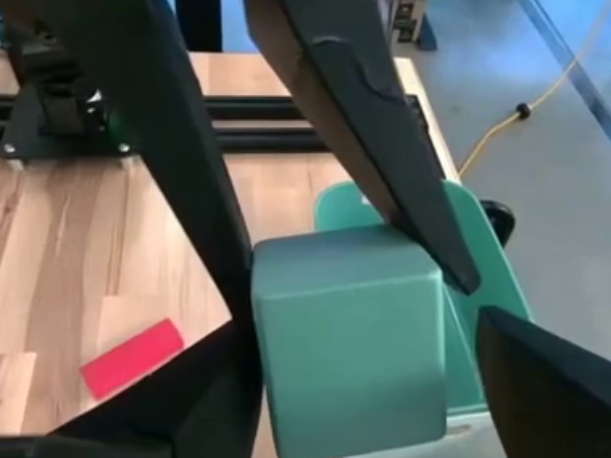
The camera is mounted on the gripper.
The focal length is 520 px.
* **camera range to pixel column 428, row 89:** 215 centimeters
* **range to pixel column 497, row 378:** 9 centimeters
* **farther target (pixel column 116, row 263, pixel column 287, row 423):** pixel column 116, row 263
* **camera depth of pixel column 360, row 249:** 10 centimeters
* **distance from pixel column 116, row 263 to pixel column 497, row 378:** 43 centimeters
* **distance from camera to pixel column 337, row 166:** 57 centimeters
